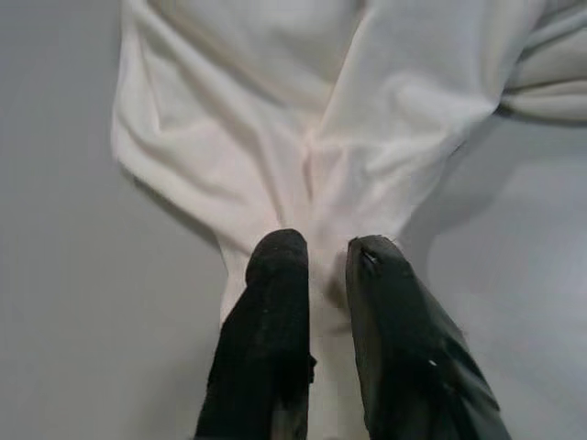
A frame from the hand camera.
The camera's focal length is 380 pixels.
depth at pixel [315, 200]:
133mm
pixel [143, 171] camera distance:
174mm
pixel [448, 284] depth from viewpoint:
142mm
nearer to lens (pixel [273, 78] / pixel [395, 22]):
pixel [395, 22]
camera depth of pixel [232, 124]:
163mm
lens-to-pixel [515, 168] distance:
149mm
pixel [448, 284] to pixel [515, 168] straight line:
56mm
